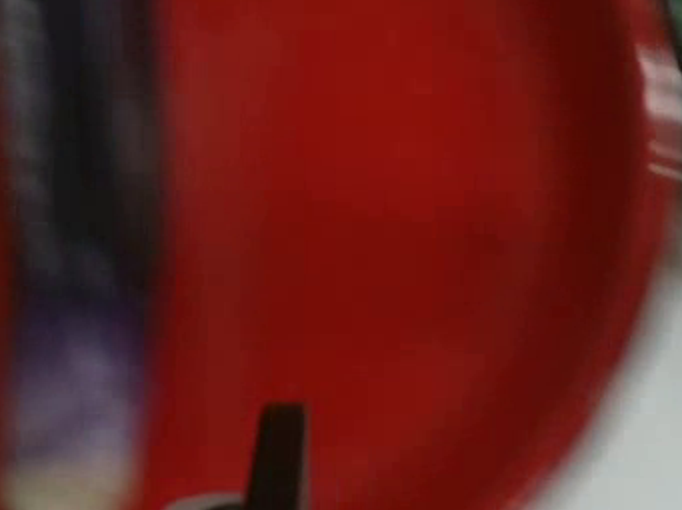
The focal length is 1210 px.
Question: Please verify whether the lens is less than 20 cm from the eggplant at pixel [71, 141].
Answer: no

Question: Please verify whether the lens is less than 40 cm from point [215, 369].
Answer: yes

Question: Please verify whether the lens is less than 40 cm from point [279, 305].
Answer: yes

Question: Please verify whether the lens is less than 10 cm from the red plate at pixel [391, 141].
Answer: no

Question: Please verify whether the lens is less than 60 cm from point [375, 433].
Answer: yes

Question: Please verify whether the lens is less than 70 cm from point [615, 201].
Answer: yes

